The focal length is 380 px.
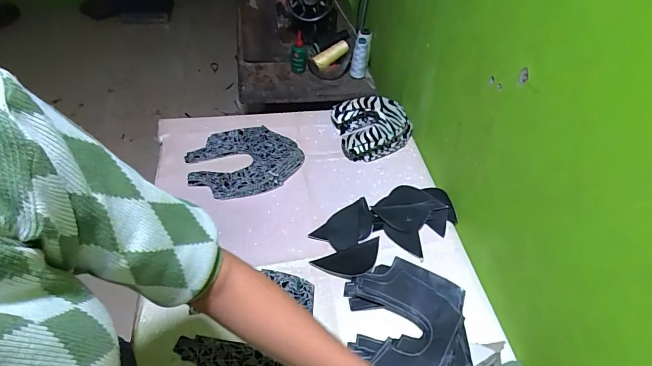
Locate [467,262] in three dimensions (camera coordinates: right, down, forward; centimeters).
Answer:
(27.5, 15.5, 73.5)

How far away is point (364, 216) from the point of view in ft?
2.585

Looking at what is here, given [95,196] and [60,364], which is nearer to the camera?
[60,364]

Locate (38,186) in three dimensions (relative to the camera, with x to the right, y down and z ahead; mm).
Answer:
(-154, 2, 203)

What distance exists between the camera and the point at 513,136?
60.3 centimetres

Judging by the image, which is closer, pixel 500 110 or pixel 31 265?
pixel 31 265

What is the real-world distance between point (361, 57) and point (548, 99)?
0.706 meters

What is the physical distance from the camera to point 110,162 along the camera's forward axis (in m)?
0.260

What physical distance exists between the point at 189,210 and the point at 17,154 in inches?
5.77

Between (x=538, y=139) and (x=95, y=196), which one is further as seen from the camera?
(x=538, y=139)

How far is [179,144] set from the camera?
0.900 m

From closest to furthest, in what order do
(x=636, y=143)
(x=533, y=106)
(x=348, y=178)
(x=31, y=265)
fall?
(x=31, y=265)
(x=636, y=143)
(x=533, y=106)
(x=348, y=178)

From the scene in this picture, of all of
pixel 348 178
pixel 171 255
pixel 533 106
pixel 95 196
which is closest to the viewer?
pixel 95 196

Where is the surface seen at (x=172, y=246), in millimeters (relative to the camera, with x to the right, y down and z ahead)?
(-124, 51, 305)

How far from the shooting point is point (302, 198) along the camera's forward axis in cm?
81.5

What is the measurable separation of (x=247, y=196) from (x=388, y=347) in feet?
1.331

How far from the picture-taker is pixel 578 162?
47.6 cm

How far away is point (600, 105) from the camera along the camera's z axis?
0.434 metres

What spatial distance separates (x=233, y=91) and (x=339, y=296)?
2.375 metres

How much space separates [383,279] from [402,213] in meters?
0.171

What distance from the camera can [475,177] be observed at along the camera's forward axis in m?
0.706

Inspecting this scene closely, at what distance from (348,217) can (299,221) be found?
0.101 meters

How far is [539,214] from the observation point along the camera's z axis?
1.822 feet
